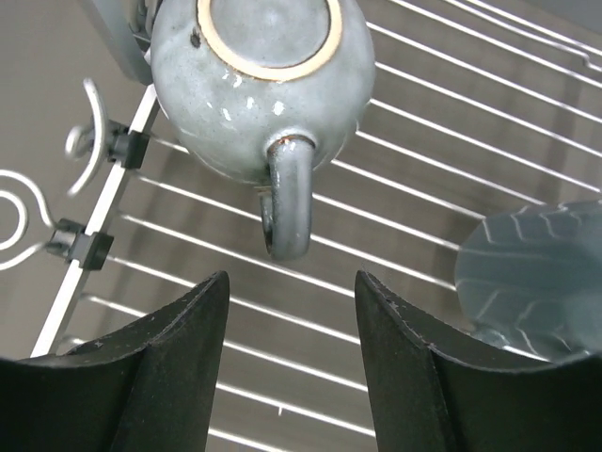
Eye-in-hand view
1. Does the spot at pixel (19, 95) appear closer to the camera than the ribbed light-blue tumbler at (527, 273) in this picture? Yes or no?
no
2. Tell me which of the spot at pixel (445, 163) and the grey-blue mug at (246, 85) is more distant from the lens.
the spot at pixel (445, 163)
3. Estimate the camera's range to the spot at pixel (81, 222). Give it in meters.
0.241 m
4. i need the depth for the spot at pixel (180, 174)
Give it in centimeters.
25.1 cm
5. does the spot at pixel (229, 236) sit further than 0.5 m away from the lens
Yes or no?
no
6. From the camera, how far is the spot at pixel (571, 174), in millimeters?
285 mm
